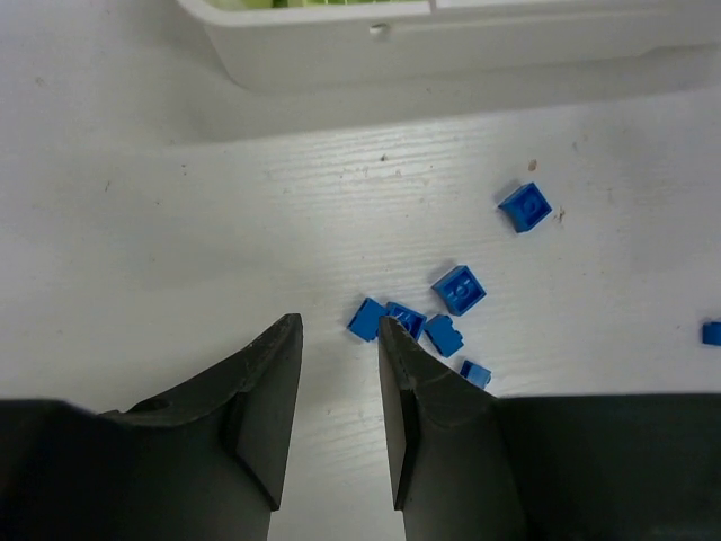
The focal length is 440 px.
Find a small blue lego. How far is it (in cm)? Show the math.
Location: (526, 207)
Opposite edges: (514, 191), (537, 224)
Span in the image = √((537 - 514)² + (224 - 191)²) = 40 px
Real span ≈ 1.8 cm
Depth = focal length · real span / span in the image = 440 · 1.8 / 40 = 19.8 cm
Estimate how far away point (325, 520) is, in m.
0.183
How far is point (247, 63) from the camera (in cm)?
15.0
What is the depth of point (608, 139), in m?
0.209
